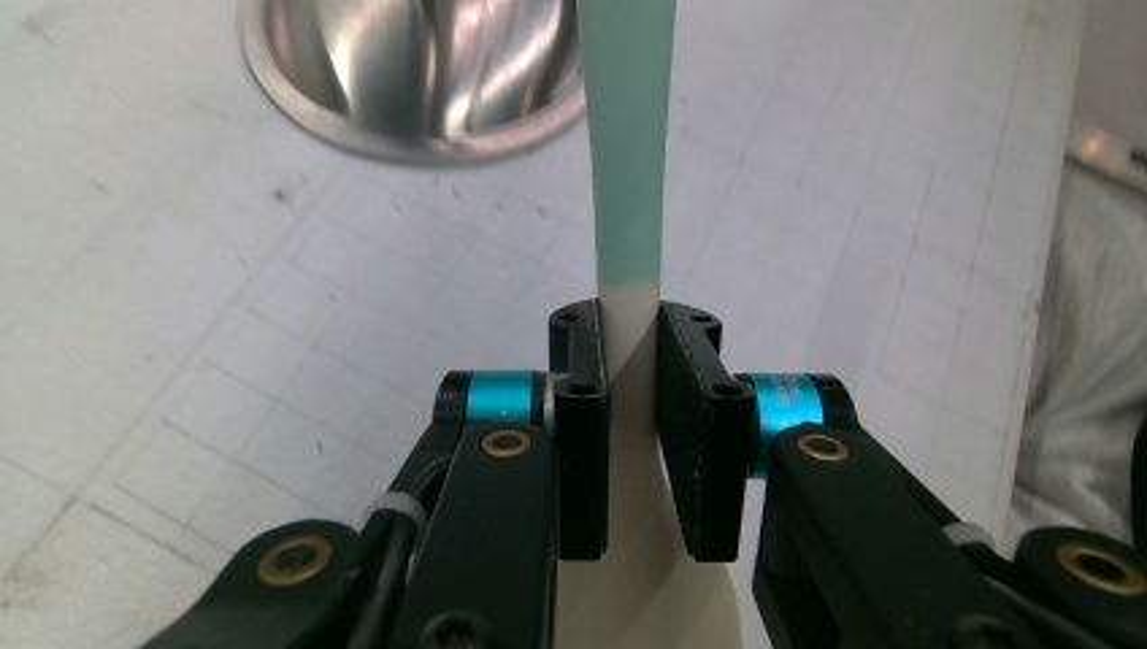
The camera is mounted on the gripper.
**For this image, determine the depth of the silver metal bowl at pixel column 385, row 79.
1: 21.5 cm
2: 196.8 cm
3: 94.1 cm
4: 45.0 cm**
1

